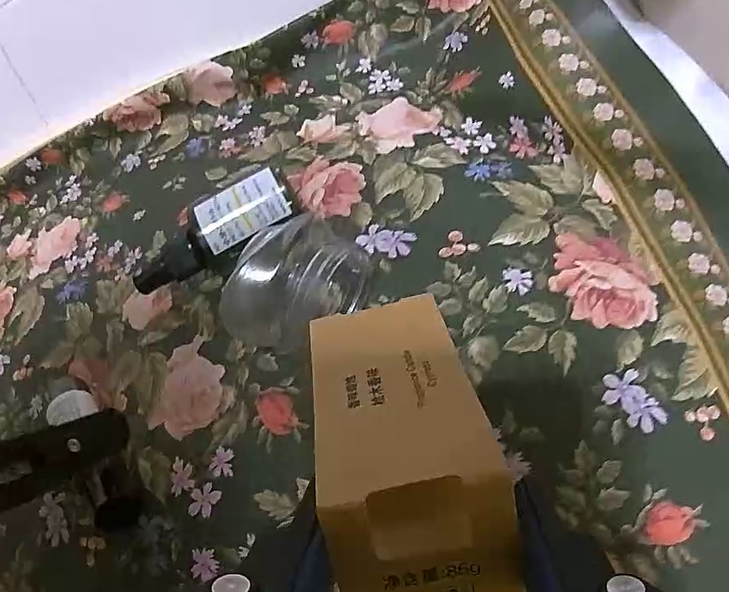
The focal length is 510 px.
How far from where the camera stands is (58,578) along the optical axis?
0.175 meters

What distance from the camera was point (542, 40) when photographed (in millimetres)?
247

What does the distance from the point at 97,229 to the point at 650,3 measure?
0.364 m

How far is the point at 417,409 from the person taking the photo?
0.402 ft

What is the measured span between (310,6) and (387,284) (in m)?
0.239

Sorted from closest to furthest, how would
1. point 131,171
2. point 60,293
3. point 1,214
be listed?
1. point 60,293
2. point 131,171
3. point 1,214

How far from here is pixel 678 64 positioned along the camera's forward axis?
200mm

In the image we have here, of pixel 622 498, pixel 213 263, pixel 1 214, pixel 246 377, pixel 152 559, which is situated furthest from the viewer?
pixel 1 214

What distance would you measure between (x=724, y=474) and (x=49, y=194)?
0.496 metres

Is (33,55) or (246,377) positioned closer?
(246,377)

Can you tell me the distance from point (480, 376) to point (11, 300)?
32.1 centimetres

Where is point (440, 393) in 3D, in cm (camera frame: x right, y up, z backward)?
(1.9, -2.5, -12.7)

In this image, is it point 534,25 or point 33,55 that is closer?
point 534,25

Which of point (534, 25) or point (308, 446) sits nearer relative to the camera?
point (308, 446)

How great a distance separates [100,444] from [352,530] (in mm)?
123

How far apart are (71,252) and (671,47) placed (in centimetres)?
38.1

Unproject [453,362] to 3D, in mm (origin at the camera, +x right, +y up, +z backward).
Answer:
(25, -18, -138)

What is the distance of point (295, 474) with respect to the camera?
0.604ft

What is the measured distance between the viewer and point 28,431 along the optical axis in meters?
0.229

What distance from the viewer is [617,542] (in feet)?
0.464

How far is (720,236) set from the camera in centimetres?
19.6

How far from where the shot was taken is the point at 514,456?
0.169m

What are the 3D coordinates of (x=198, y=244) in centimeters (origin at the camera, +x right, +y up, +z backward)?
(-8.0, 2.6, -23.7)
